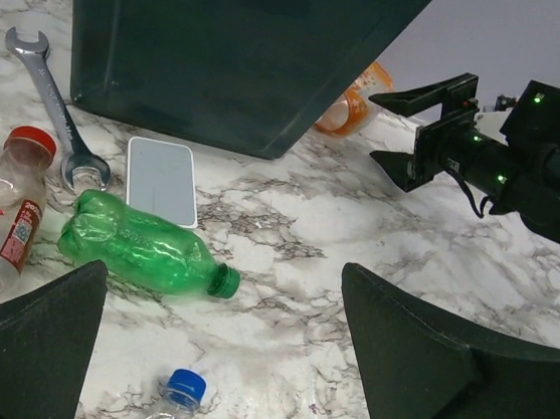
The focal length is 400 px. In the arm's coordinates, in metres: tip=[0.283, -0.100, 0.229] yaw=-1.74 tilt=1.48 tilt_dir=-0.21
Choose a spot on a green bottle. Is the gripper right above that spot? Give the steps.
Green bottle: at (143, 245)
Spot straight below the gripper: (122, 383)
Offset right in the picture ≈ -0.009 m (as if seen from straight overhead; perspective puts the point's pixel right of the landing spot)
Offset up in the picture ≈ 0.094 m
Picture right, in the arm's axes = (cos(yaw), sin(yaw)) = (cos(-1.74), sin(-1.74)) = (-0.168, -0.986)
Picture up, in the arm's axes = (-sin(yaw), cos(yaw)) = (0.986, -0.168)
Move = offset right * picture right + offset up * picture up = -0.009 * (-0.168, -0.986) + 0.094 * (0.986, -0.168) = (0.094, -0.007) m
New position = tip + move = (0.283, -0.100) + (0.094, -0.007) = (0.377, -0.107) m
Distance to move = sqrt(0.094^2 + (-0.007)^2) = 0.094 m
Lined up (within 0.02 m)? 0.094 >= 0.02, so no
